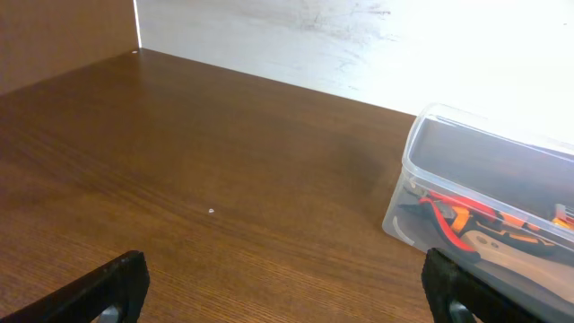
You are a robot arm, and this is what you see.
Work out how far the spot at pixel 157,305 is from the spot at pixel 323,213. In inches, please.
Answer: 7.6 in.
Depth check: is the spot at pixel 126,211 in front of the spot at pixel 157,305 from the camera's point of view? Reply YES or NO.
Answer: NO.
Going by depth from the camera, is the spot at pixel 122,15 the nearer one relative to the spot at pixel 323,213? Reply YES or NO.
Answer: NO.
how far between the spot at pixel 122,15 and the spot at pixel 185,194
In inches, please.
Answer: 22.0 in.
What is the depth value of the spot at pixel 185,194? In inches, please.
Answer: 13.4 in.
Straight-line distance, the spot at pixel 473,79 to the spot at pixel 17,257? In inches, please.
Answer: 27.0 in.
